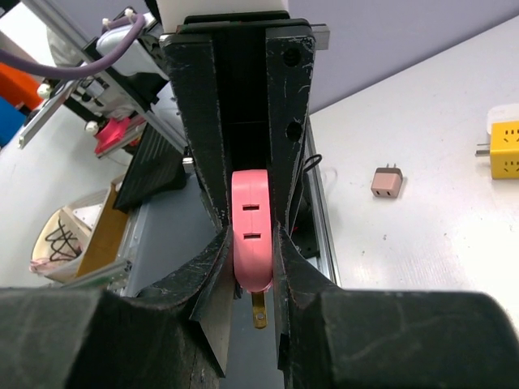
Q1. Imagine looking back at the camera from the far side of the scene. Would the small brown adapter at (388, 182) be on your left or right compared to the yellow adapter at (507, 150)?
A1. right

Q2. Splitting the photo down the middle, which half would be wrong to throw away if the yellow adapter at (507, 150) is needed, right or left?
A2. right

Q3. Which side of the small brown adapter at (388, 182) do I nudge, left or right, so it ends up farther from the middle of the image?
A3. left

